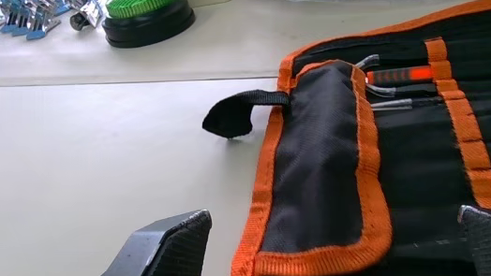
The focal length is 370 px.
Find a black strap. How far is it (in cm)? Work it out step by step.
Location: (233, 112)
Endpoints: (205, 128), (288, 95)
Apparent size = sqrt((288 - 205)^2 + (128 - 95)^2) = 89 px
Actual size: about 5.0 cm
Distance from the camera = focal length * actual size / apparent size = 370 * 5.0 / 89 = 20.8 cm
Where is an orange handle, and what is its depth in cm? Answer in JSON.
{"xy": [398, 71], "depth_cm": 20.9}
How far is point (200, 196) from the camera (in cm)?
18.5
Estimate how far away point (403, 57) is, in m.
0.216
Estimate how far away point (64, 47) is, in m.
0.367
